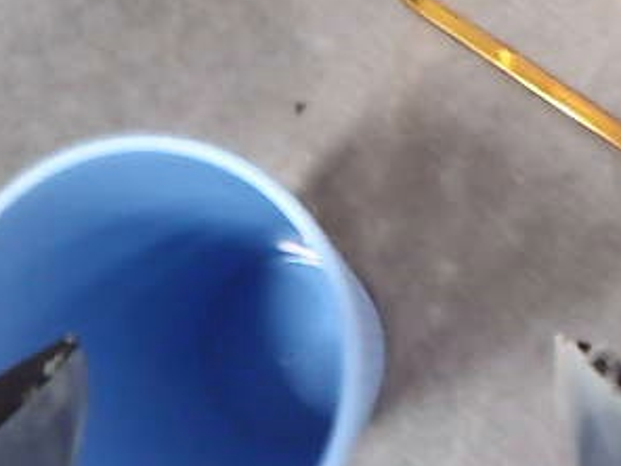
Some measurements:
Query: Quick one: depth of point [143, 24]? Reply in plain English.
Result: Roughly 29.2 cm.
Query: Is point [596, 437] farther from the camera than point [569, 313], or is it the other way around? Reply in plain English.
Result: Point [569, 313], by depth.
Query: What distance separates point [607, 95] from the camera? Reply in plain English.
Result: Approximately 25.7 cm.
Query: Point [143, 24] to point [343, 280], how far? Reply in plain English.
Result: approx 15.4 cm
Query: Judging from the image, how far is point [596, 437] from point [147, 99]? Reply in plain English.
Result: roughly 20.1 cm
